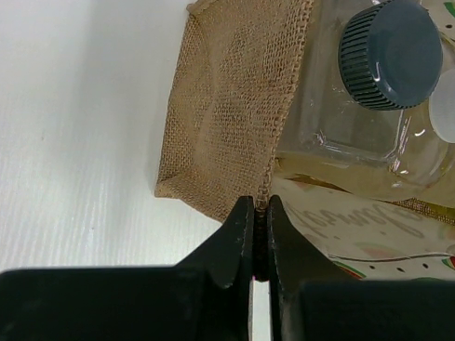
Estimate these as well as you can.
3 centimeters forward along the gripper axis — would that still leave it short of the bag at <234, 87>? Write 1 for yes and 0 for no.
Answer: 1
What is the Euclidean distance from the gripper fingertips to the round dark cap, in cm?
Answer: 7.7 centimeters.
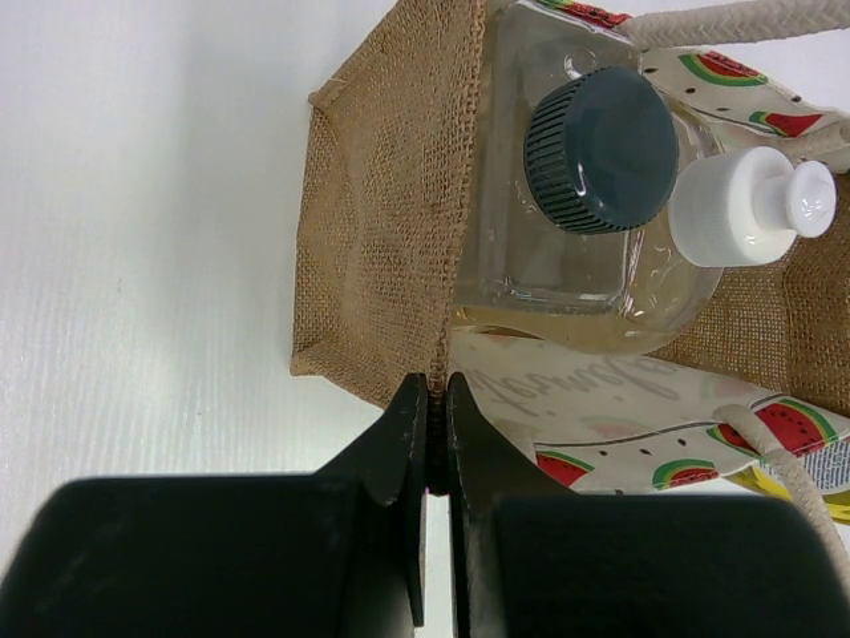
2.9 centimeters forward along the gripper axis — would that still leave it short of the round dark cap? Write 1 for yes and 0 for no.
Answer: 0
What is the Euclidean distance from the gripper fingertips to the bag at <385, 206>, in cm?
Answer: 6.0 centimeters.
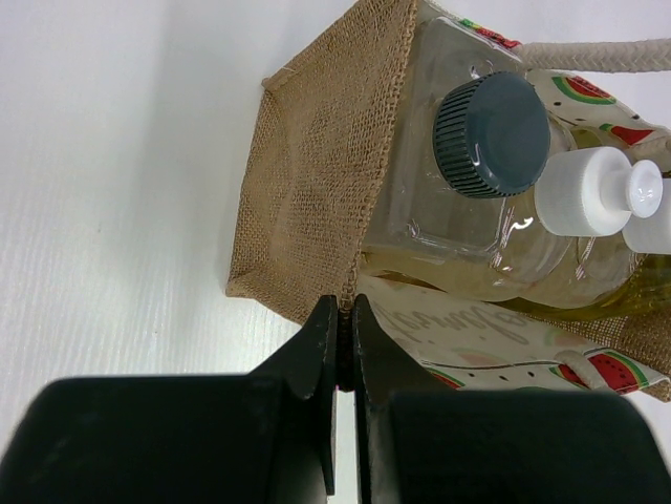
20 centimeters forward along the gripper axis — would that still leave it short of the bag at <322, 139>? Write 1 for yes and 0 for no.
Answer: 0
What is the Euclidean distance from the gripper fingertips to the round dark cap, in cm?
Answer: 7.7 centimeters.
